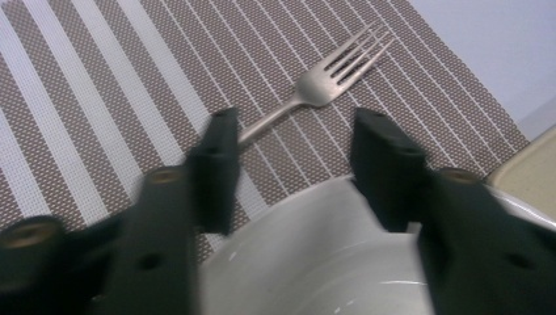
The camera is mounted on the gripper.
Operator: what's the real distance the metal fork at (x=325, y=80) to the striped brown placemat at (x=118, y=85)
[inches] Number only.
Robot: 4.5
Operator: Which is the more distant of the white plate at (x=308, y=256) and the metal fork at (x=325, y=80)?
Robot: metal fork
Operator: how far pixel (x=518, y=247) from the white plate at (x=308, y=256)
[inches] Number only.
Robot: 2.7
Operator: At what distance from the camera does the striped brown placemat at (x=118, y=85) appear (inches)? Number only.
Robot: 5.9
Operator: Find the distance between pixel (x=323, y=173) and pixel (x=317, y=108). [inches] Number only.
Robot: 1.5
